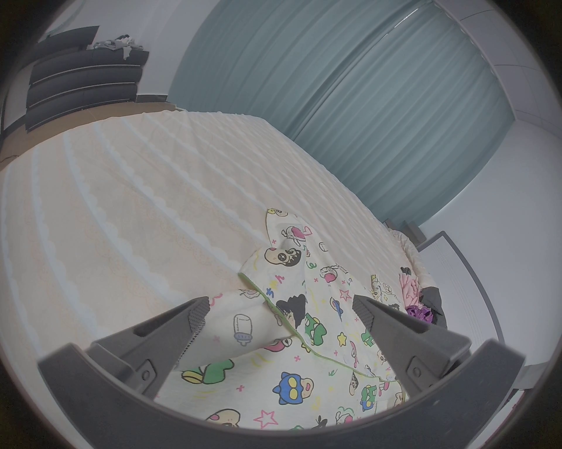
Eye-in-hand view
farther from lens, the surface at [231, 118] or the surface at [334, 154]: surface at [334, 154]
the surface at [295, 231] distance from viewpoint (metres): 0.253
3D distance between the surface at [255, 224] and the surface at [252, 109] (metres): 1.408
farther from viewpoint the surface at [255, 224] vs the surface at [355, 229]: surface at [355, 229]
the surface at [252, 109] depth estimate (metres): 1.176
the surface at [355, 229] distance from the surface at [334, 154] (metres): 0.950
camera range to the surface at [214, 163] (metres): 0.310
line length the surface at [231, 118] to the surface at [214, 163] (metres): 0.475
